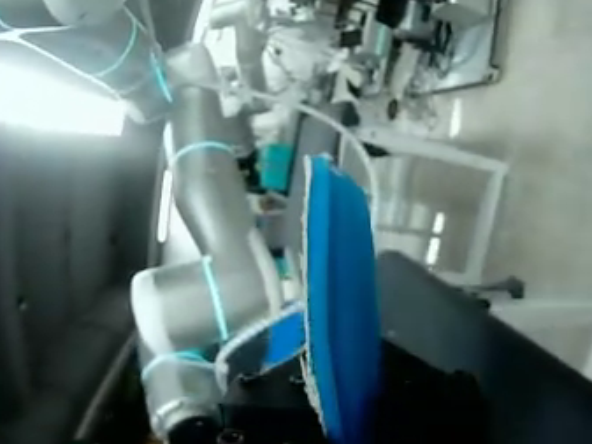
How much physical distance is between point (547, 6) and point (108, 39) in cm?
154.0

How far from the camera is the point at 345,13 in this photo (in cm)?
341.9

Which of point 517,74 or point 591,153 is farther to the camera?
point 517,74

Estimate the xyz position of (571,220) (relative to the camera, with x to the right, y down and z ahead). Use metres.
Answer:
(0.867, 0.001, 0.944)

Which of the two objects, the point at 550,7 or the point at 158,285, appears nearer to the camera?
the point at 158,285

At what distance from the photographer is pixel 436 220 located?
1916 mm

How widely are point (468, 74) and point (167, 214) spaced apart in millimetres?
4613

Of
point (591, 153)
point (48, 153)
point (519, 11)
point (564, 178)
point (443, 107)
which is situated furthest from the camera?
point (48, 153)

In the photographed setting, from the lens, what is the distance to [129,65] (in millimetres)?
429

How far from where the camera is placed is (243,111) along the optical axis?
4.280 feet

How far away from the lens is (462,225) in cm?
165.4

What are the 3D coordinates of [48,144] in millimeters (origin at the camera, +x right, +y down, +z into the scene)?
(-2441, -705, 2970)

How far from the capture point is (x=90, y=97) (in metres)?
2.417

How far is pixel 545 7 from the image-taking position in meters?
1.065

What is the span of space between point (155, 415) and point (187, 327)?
0.384 ft

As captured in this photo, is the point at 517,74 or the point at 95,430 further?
the point at 95,430

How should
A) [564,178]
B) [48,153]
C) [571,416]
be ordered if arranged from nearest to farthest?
[571,416]
[564,178]
[48,153]

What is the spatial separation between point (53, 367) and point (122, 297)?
5.942 feet

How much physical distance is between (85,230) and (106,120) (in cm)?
177.4

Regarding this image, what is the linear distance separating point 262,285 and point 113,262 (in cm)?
526.1

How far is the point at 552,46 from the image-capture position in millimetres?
1043

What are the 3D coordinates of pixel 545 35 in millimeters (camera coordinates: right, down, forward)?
(951, -739, 1079)

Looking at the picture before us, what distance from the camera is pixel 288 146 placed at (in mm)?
2831
